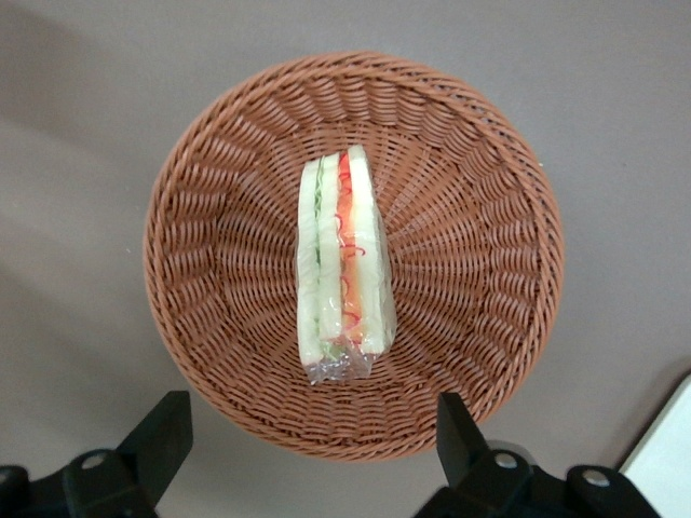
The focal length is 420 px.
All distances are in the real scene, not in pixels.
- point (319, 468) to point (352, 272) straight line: 24.6 cm
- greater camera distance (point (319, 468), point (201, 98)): Point (319, 468)
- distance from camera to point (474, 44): 30.3 cm
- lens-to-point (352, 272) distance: 23.7 cm
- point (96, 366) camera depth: 38.5 cm
